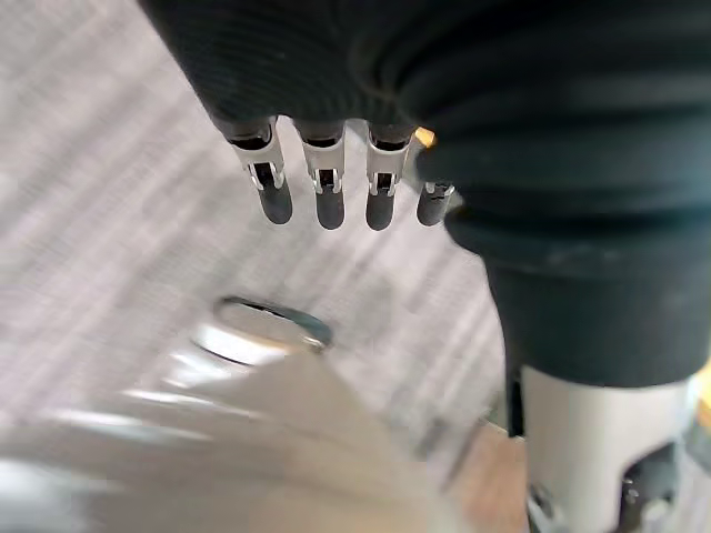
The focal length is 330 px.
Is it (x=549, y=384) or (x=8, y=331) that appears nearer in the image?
(x=549, y=384)

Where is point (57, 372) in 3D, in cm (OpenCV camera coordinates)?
(-41.0, 12.6, 44.2)

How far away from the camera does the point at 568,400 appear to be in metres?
0.060

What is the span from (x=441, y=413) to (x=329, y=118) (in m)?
0.609

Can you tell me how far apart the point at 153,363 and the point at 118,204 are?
0.233 meters

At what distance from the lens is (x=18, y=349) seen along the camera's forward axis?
43.2cm

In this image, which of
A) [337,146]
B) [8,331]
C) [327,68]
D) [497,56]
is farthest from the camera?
[8,331]

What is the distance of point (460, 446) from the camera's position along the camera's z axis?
0.613 m

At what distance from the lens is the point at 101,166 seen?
478 mm

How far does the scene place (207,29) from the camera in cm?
6.6

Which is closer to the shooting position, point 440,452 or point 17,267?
point 17,267

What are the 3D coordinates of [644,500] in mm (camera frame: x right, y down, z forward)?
(48, 39, 58)

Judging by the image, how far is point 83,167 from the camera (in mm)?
471

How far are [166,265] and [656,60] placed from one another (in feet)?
1.844

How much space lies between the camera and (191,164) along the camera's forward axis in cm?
51.4

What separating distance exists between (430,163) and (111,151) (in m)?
0.586

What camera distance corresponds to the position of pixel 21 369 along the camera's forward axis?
16.96 inches

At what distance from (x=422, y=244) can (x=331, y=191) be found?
0.470m

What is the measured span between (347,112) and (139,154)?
540 millimetres

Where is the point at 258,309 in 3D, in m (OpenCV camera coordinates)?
(-0.169, 0.050, 0.524)

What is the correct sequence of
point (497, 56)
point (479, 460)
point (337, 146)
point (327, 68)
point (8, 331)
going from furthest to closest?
1. point (479, 460)
2. point (8, 331)
3. point (337, 146)
4. point (327, 68)
5. point (497, 56)

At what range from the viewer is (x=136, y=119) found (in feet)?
1.624
